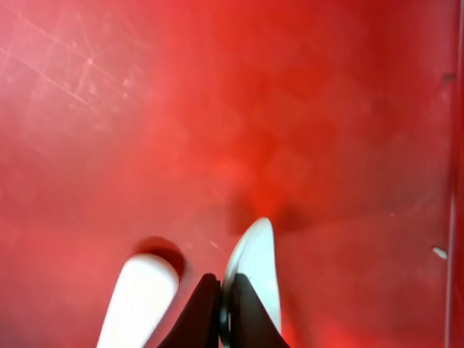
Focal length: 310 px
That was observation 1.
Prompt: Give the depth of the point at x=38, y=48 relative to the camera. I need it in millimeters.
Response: Approximately 98 mm.

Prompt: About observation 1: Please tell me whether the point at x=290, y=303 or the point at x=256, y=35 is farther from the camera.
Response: Farther: the point at x=290, y=303

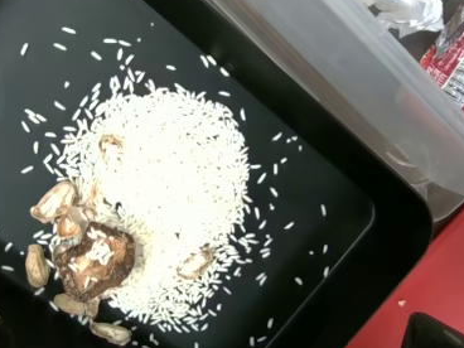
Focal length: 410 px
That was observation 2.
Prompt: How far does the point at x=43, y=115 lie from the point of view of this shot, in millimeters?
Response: Close to 210 mm.

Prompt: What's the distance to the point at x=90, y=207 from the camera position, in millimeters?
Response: 215 mm from the camera.

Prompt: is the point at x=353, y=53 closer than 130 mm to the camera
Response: no

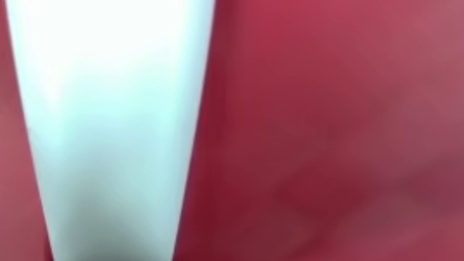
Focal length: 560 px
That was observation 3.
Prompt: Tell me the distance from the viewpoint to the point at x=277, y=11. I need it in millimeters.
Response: The camera is 69 mm from the point at x=277, y=11.

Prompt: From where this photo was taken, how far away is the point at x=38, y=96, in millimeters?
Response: Maybe 67 mm.

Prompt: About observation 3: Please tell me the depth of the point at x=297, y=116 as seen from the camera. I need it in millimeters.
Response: Depth: 80 mm.

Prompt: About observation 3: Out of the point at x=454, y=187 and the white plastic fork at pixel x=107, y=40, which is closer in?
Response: It looks like the white plastic fork at pixel x=107, y=40 is nearer.

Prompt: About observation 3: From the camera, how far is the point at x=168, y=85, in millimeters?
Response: It's roughly 68 mm from the lens.

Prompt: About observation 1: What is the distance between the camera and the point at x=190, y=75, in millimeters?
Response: That's 95 mm.

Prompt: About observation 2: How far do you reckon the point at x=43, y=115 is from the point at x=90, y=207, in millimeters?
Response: About 54 mm, straight-line.

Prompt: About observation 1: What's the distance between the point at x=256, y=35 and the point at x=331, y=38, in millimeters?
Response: ~20 mm

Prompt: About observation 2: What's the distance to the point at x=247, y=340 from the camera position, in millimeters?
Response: That's 251 mm.

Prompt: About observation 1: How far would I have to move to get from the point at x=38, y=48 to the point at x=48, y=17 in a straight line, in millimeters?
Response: They're about 11 mm apart.

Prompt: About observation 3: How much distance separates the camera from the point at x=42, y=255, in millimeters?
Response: I'd estimate 92 mm.

